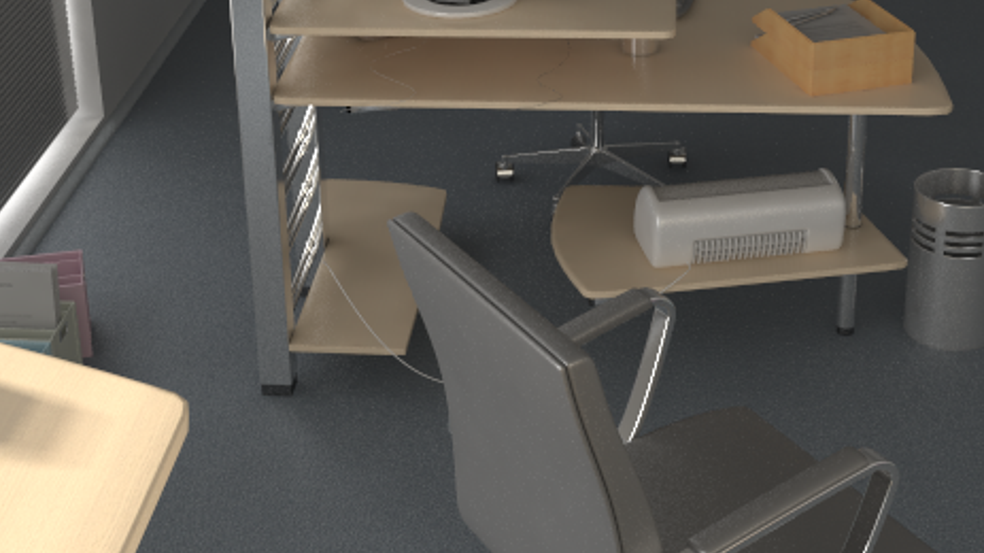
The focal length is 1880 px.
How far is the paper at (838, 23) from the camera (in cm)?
399.1
